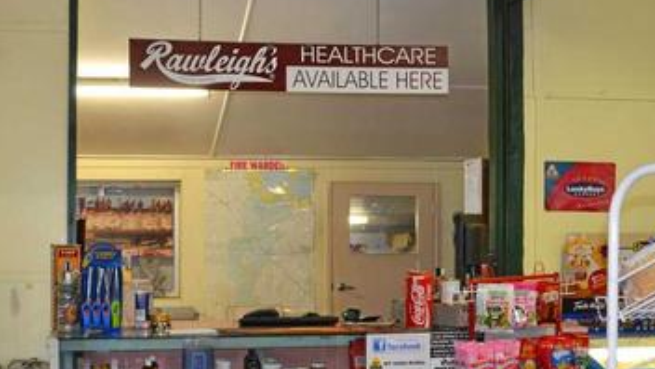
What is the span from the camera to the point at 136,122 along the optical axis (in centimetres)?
704

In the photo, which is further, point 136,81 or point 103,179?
point 103,179

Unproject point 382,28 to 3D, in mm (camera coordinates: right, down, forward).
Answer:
(386, -1122, 5991)

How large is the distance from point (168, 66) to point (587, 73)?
267cm

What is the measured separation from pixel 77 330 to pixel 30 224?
767 millimetres

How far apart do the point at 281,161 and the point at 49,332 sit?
3.77 metres

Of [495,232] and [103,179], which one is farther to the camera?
[103,179]

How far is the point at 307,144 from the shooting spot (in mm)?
7600

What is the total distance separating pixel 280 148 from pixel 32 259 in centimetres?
350

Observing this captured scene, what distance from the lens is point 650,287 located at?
5.78 feet

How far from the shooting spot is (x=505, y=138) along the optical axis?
5.11 m

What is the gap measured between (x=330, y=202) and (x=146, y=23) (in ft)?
9.41

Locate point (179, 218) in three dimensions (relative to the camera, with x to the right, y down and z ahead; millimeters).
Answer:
(-1438, 333, 7742)

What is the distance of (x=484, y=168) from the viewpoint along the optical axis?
517 centimetres

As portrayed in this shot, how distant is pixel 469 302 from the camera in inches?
171

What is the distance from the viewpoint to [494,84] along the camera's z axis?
16.9 ft

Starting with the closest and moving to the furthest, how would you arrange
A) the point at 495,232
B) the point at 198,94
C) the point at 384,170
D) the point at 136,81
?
the point at 136,81
the point at 495,232
the point at 198,94
the point at 384,170

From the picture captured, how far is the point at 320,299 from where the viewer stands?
7859mm

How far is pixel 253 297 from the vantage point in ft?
25.4

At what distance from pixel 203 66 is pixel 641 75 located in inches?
112

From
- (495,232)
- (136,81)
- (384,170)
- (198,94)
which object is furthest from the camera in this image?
(384,170)

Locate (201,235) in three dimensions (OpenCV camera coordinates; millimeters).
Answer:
(-1217, 495, 7731)

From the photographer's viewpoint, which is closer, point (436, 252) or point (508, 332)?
point (508, 332)
